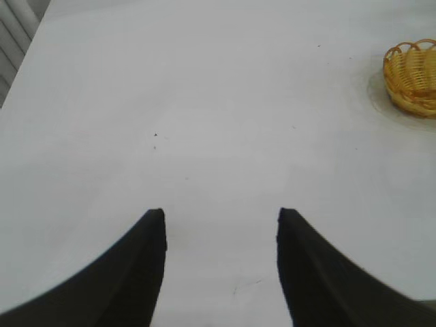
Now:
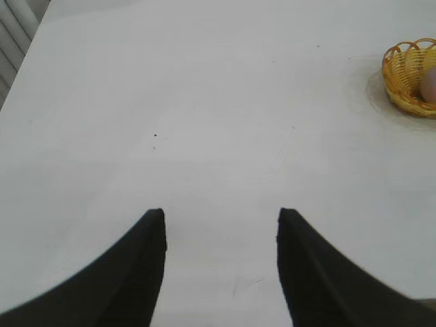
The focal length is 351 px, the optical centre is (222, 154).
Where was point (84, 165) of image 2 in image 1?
[83, 164]
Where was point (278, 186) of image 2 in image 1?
[278, 185]
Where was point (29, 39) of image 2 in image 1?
[29, 39]
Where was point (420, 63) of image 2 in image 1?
[421, 63]
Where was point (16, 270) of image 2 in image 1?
[14, 269]
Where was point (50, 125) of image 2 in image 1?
[50, 124]
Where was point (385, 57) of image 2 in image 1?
[386, 57]
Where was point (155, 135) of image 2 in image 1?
[156, 134]
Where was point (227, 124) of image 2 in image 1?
[228, 123]
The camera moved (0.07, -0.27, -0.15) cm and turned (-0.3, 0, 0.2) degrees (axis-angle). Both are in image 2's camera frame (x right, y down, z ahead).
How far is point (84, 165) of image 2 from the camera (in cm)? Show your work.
Same point in image 1: (83, 164)
Lens distortion: small
Without the rotation = (83, 164) rotated by (0.3, 0, -0.2) degrees = (83, 163)
Parallax in y = 163 − 165 = -2 px, too small to triangulate
Depth ≈ 39.6 cm
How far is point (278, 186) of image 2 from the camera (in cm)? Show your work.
Same point in image 1: (278, 185)
Lens distortion: small
Without the rotation = (278, 185) rotated by (0.3, 0, -0.2) degrees = (278, 183)
Parallax in y = 183 − 186 = -3 px, too small to triangulate
Depth ≈ 38.6 cm
